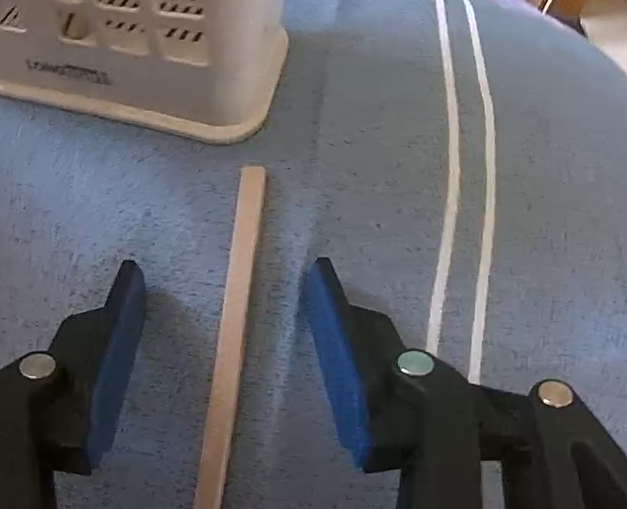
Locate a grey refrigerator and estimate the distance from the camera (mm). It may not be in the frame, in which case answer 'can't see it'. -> can't see it
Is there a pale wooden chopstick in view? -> yes
